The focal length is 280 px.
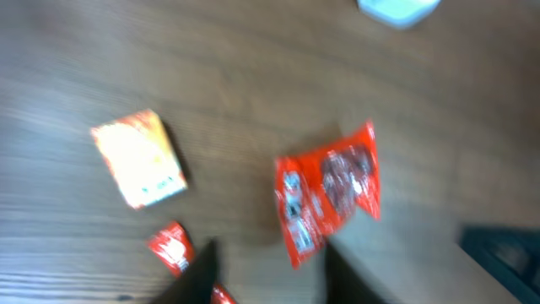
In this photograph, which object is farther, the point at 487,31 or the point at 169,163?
the point at 487,31

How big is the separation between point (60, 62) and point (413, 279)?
1.618 ft

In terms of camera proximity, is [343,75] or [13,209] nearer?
[13,209]

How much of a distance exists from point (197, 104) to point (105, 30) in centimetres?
10.5

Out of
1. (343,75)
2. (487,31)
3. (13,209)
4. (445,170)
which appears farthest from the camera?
(487,31)

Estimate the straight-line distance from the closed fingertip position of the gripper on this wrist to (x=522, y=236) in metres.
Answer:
0.190

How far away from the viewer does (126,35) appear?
0.260 meters

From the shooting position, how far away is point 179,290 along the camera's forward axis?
0.061 m

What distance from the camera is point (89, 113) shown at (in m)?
0.248

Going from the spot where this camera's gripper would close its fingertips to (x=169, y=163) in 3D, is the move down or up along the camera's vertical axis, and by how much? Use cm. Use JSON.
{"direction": "up", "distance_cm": 2.4}

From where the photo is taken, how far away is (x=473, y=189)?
43.5 cm

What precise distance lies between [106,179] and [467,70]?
1.719 feet

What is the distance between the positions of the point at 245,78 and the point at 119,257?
0.717 feet

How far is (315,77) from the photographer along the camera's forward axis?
1.094 ft

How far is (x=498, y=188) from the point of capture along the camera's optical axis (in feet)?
1.499

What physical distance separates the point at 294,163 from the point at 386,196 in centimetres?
15.5

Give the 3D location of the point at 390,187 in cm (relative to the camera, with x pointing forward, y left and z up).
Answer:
(37.3, -16.4, -4.7)

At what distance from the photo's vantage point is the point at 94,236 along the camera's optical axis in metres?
0.249

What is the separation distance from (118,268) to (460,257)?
47.4 cm

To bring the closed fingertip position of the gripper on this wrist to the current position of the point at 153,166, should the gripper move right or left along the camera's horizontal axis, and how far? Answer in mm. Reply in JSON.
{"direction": "left", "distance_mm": 102}

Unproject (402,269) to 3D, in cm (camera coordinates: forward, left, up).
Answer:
(38.1, -18.6, -16.4)

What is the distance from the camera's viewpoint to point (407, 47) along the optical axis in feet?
1.266

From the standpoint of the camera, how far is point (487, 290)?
446 mm

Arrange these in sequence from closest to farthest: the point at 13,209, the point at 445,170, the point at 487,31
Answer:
1. the point at 13,209
2. the point at 445,170
3. the point at 487,31

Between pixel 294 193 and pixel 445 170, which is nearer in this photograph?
pixel 294 193

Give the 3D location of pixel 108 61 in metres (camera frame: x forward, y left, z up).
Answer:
(0.254, 0.152, 0.086)

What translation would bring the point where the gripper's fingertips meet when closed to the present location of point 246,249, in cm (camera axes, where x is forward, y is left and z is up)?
(20.5, 2.5, -7.3)
